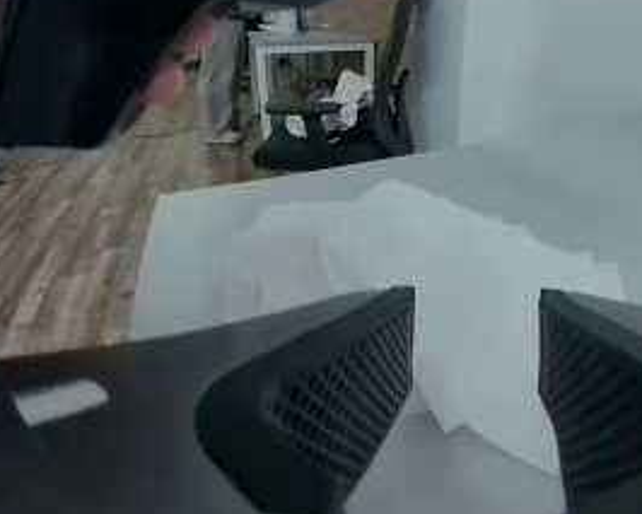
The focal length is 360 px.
**Question:** between the spot at x=264, y=54 and the spot at x=447, y=78 which is further from camera
Tell me briefly.
**Answer:** The spot at x=264, y=54 is deeper.

**Question:** between the spot at x=232, y=63 and the spot at x=537, y=129 which is further from camera
Tell me briefly.
**Answer:** The spot at x=232, y=63 is deeper.

**Question:** between the spot at x=416, y=18 and the spot at x=544, y=126 which is further from camera
Tell me briefly.
**Answer:** The spot at x=416, y=18 is deeper.

**Question:** distance from camera to the spot at x=493, y=112, in inches? Tell me briefly.
**Answer:** The spot at x=493, y=112 sits about 46.2 in away.

**Question:** dist the spot at x=232, y=63 to the spot at x=493, y=112, in inches? Tell me briefly.
**Answer:** roughly 79.5 in

